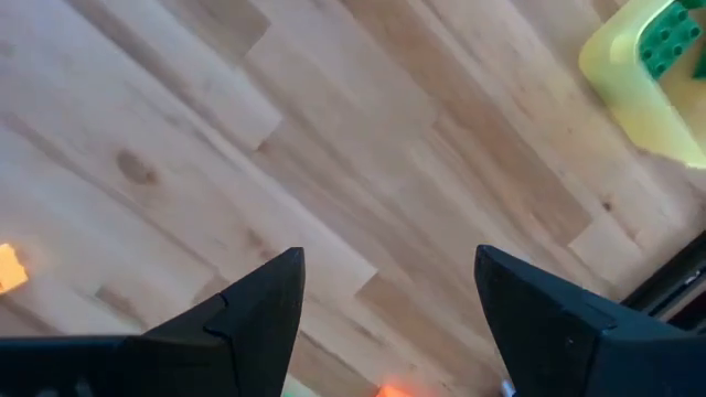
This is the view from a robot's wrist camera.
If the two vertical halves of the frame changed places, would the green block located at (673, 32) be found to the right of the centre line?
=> no
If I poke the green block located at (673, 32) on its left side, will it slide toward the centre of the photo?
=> no
